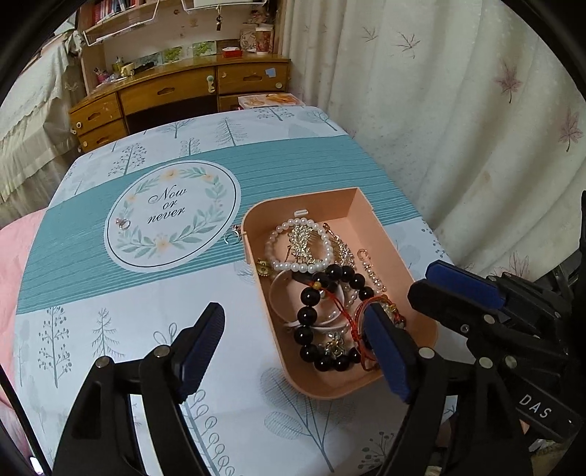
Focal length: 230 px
What's the 3D distance the curtain located at (457, 110) to the point at (98, 277) (meters)? Tell me briefly. Roughly 0.560 metres in a straight line.
Range to the table located at (145, 329) (meters)? Tell me briefly. Looks like 0.173 metres.
In this picture, how far from the camera is the curtain located at (457, 110) (meters)? Tell me briefly. The camera is 0.234 metres from the curtain located at (457, 110).
Estimate the distance from the camera to the pink tray located at (379, 255). Give it in meters. Tell me briefly. Estimated at 0.217 metres.
is the point at (178, 200) closer than 0.2 metres to the camera
(Y/N) N.
I'd like to know the distance between the table located at (145, 329) and the pink tray located at (379, 255). Give it in meters. Tell me briefly. Around 0.244 metres, point to point.
Give the depth of the point at (195, 80) relative to the camera. Give it in meters. Tell me briefly. The point at (195, 80) sits about 0.749 metres away.
